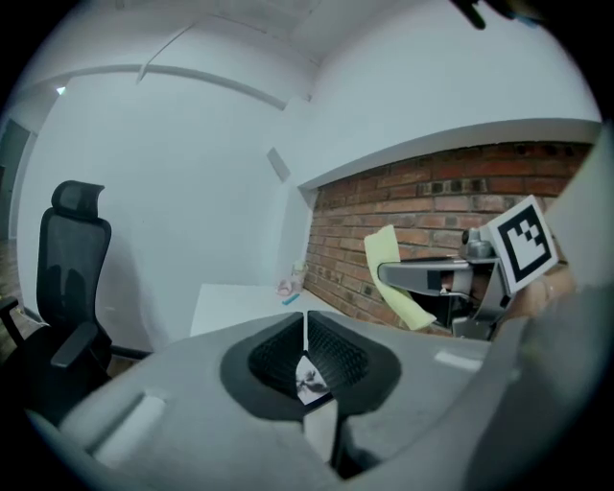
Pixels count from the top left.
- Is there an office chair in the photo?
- Yes, there is an office chair on the left side.
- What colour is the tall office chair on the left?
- Black
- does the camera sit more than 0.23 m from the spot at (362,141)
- yes
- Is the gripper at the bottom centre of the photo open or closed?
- It looks closed or nearly closed, with its two dark fingers close together.
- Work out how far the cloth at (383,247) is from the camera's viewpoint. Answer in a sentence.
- Seen from the camera, the cloth at (383,247) lies at a depth of 0.181 m.
